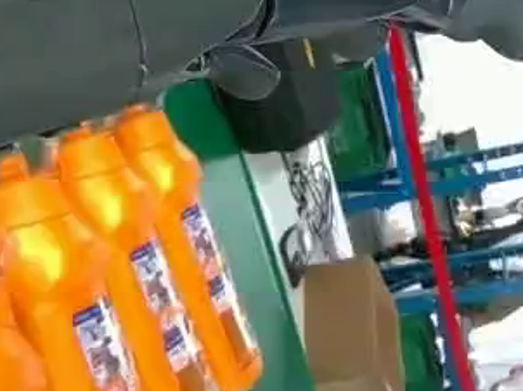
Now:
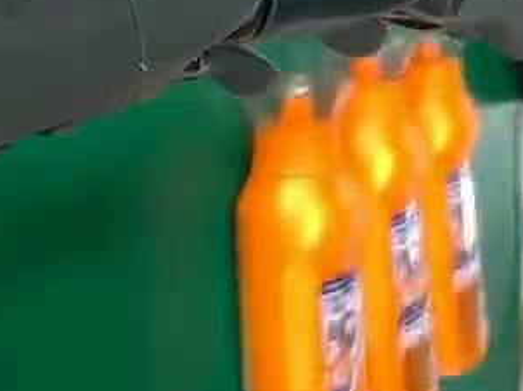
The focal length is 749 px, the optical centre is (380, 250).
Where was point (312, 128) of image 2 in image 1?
[30, 181]
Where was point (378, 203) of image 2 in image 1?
[114, 240]
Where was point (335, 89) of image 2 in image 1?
[47, 148]
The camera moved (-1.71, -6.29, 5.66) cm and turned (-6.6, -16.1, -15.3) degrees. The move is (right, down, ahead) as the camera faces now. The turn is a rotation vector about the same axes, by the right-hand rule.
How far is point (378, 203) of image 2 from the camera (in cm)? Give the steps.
Match in image 1: (114, 240)
Lens distortion: small
With the camera's turn undone = (114, 240) rotated by (6.6, 16.1, 15.3) degrees = (353, 117)
Disparity in y = 117 - 203 = -86 px
Pixels from centre = 117 - 250 = -133 px
Depth = (focal length * move down - pixels from centre * move ahead) / disparity = (749 * (-6.29) - (-133) * 5.66) / (-86) = (-4711.21 - (-752.78)) / (-86) = -3958.43 / (-86) = 46.0 cm
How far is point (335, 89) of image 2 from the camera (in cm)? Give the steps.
Match in image 1: (47, 148)
Lens distortion: small
With the camera's turn undone = (47, 148) rotated by (6.6, 16.1, 15.3) degrees = (316, 16)
Disparity in y = 16 - 89 = -73 px
Pixels from centre = 16 - 250 = -234 px
Depth = (focal length * move down - pixels from centre * move ahead) / disparity = (749 * (-6.29) - (-234) * 5.66) / (-73) = (-4711.21 - (-1324.44)) / (-73) = -3386.77 / (-73) = 46.4 cm
